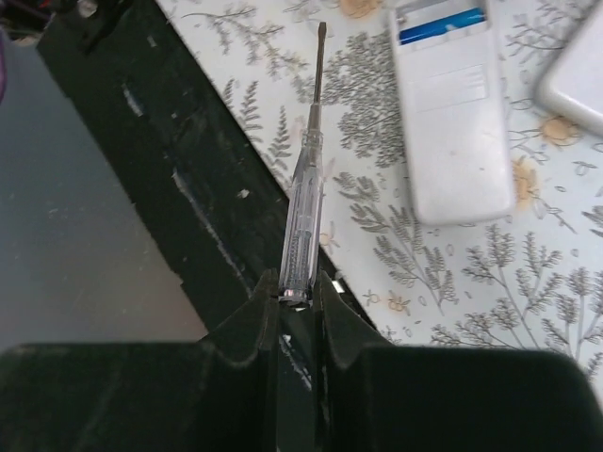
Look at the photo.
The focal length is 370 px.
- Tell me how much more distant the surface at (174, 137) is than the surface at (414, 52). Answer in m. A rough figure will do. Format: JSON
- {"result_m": 0.09}
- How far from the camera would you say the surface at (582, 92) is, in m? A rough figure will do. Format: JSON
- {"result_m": 0.18}
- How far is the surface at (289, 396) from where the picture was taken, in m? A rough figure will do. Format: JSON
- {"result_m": 0.28}
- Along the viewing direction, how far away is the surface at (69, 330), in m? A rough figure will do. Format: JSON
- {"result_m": 0.37}
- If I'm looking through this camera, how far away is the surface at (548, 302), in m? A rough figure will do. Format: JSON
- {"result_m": 0.21}
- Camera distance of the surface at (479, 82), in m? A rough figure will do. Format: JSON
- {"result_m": 0.20}
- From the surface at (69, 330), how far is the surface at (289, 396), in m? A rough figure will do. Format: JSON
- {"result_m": 0.24}
